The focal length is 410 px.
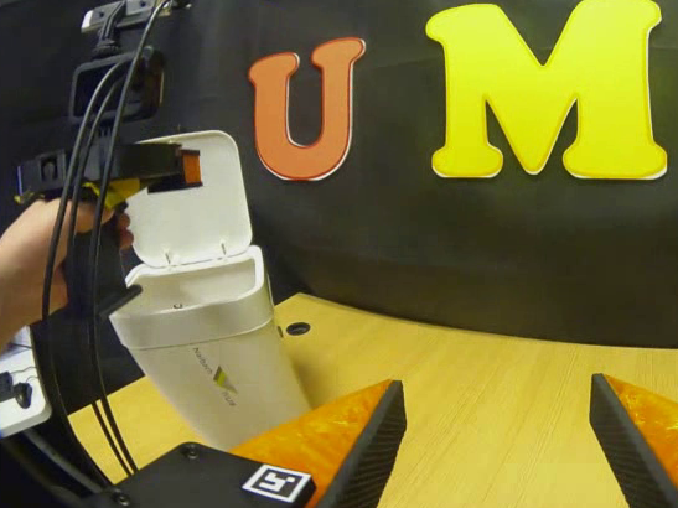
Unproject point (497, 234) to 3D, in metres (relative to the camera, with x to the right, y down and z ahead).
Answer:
(0.245, -0.032, 0.577)

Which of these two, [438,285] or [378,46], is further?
[438,285]

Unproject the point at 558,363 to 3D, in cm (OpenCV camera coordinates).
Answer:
(35.0, 22.5, 57.5)

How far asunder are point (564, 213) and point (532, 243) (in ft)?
0.252

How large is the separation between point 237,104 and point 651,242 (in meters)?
0.912

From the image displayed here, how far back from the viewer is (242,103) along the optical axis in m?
0.866

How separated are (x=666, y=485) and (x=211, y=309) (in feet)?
1.209

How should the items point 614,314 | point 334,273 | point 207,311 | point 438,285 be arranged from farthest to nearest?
point 334,273, point 438,285, point 614,314, point 207,311

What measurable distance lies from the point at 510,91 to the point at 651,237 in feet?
1.048

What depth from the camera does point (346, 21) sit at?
632 millimetres

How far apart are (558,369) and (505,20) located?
64.5 cm

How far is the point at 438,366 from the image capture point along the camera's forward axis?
2.151 ft

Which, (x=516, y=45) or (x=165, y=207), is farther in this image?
(x=165, y=207)

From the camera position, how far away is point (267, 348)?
41.8cm

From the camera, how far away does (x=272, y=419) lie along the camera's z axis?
453mm

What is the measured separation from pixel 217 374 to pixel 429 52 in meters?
0.588

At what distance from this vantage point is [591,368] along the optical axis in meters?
0.537

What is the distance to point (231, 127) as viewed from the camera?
0.910 m

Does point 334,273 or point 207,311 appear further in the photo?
point 334,273

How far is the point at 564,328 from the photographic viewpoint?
0.590 meters

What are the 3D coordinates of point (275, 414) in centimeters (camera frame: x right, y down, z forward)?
(-9.5, 21.9, 45.3)

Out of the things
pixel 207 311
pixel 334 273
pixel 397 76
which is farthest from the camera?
pixel 334 273

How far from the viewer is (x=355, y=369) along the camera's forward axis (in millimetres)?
692
